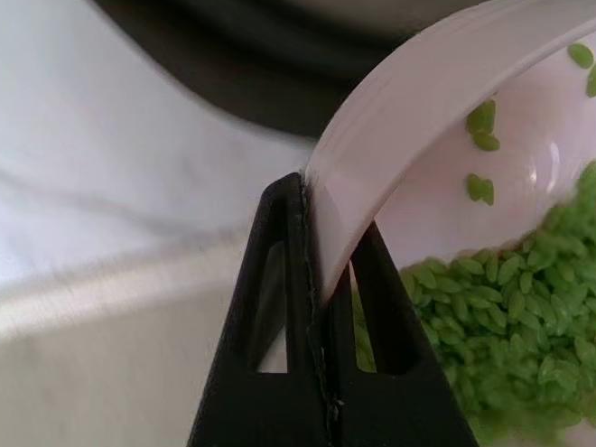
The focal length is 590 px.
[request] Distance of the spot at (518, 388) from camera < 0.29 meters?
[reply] Yes
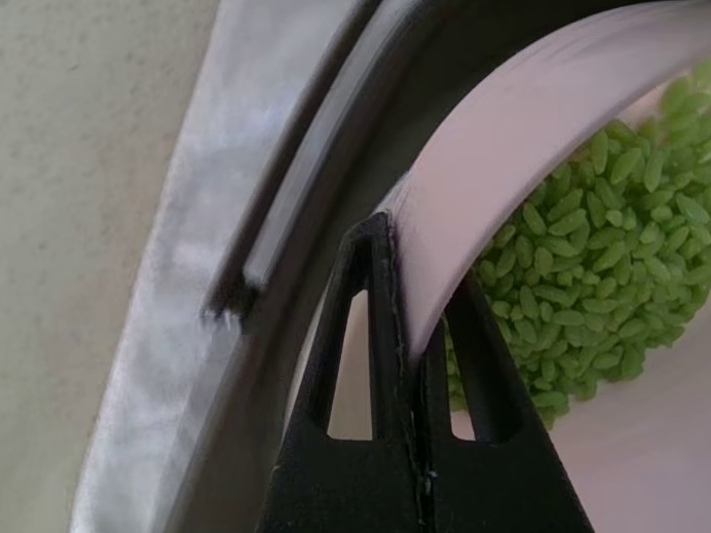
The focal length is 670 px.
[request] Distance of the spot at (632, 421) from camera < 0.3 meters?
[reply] Yes
